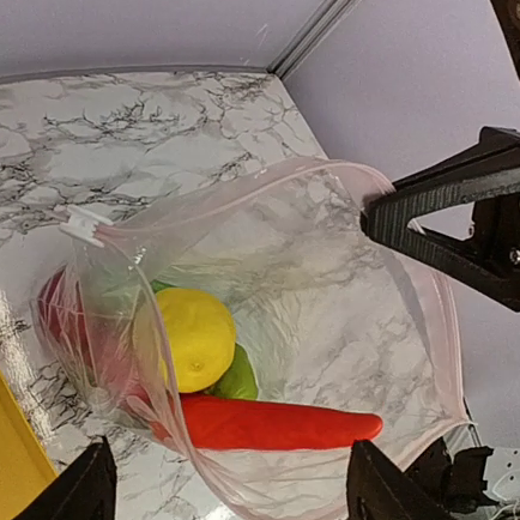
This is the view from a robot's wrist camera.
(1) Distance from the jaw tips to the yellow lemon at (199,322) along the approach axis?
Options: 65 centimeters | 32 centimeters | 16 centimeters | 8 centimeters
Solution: 16 centimeters
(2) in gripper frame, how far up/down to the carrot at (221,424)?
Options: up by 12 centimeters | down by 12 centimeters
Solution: down by 12 centimeters
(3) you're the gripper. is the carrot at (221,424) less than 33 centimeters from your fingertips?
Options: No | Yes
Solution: Yes
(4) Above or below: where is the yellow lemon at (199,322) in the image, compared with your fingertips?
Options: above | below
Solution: above
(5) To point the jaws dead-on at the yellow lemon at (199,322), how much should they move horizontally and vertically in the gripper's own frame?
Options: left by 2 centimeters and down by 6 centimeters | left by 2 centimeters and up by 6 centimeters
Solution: left by 2 centimeters and down by 6 centimeters
